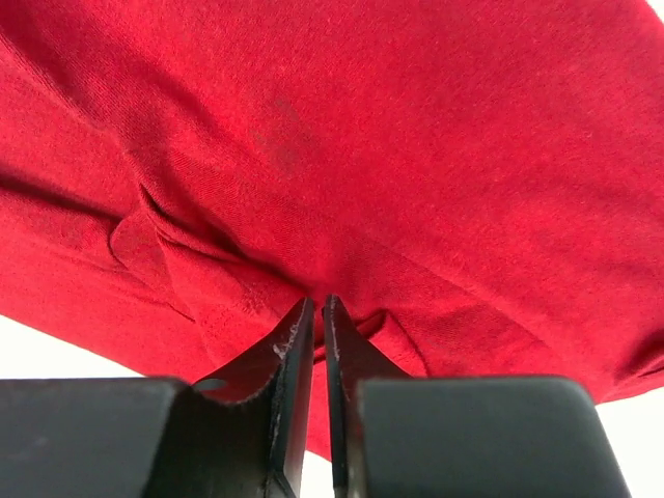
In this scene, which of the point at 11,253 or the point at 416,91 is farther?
the point at 11,253

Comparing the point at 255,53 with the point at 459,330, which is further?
the point at 459,330

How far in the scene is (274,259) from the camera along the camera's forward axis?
0.512 ft

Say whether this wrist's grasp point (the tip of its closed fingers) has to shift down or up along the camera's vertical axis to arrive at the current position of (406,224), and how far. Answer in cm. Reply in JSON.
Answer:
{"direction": "up", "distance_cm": 2.8}

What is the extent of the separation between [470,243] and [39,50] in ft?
0.470

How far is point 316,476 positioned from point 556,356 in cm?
20.2

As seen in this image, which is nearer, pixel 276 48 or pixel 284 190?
pixel 276 48

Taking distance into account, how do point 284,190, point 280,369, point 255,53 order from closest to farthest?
point 280,369 → point 255,53 → point 284,190

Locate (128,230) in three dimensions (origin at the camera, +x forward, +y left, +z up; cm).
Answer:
(15.7, 7.9, 0.8)

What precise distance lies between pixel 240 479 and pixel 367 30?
103 mm

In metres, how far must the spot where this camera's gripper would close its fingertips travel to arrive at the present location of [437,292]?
0.044

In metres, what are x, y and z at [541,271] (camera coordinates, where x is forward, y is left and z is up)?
(0.145, -0.074, -0.007)

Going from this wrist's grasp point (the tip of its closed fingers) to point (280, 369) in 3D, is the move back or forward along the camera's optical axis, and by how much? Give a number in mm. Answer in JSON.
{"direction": "back", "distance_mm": 60}

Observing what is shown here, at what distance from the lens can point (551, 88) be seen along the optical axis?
11.1cm

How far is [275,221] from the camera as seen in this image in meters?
0.145

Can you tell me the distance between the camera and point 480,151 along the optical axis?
0.404 ft

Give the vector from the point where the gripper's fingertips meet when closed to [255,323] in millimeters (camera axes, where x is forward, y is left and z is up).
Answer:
(21, 27, -10)

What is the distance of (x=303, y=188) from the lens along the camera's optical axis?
0.443ft

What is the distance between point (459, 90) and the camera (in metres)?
0.112

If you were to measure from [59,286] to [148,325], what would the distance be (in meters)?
0.043

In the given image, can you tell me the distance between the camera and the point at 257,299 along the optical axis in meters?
0.159

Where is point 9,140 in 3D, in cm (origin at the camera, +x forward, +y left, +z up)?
(14.3, 11.4, 3.9)

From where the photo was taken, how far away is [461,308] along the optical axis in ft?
0.516

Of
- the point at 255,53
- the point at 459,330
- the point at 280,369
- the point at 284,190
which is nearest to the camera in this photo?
the point at 280,369

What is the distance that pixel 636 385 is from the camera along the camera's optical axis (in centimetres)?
17.5

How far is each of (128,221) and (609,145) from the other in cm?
16.5

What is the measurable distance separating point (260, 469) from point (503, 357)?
0.401ft
